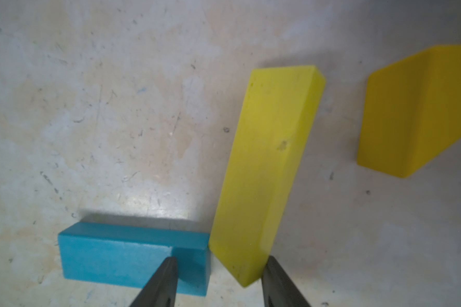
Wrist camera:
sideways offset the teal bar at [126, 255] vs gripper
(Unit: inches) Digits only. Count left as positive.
+2.1
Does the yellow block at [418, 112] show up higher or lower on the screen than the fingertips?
higher
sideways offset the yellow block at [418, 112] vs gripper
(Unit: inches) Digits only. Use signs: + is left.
-2.6
